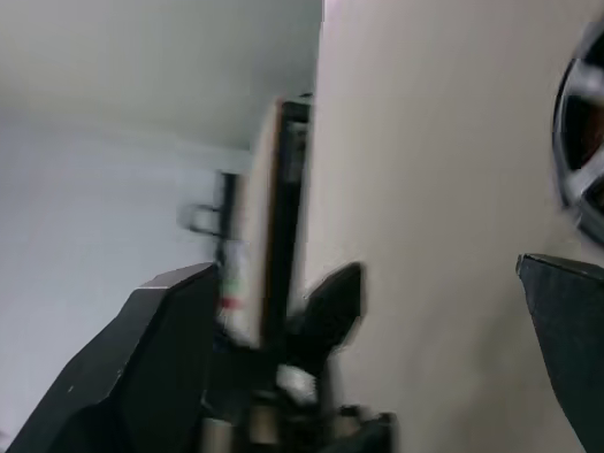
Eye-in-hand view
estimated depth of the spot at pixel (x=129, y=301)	7.8 centimeters.
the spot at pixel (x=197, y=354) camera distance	8.7 centimeters.
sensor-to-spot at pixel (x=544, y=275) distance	9.3 centimeters.
